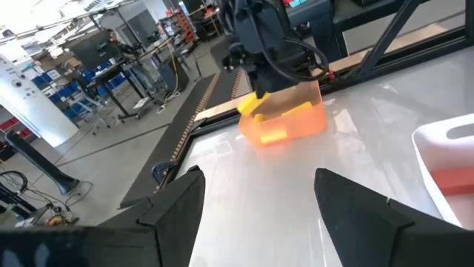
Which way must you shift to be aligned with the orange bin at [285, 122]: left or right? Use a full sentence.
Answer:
For alignment with the orange bin at [285, 122], the direction of travel is right.
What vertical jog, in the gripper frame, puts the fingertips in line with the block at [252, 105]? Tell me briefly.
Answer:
The gripper should go 64 mm down.
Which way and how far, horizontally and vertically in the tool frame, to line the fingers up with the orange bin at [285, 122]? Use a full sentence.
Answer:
Move the gripper 84 mm to the right and 87 mm down.
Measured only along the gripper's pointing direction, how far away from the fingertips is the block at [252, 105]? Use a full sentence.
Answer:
For the fingertips to be even with the block at [252, 105], the arm must advance 427 mm.
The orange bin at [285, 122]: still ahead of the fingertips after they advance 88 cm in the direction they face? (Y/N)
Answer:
N
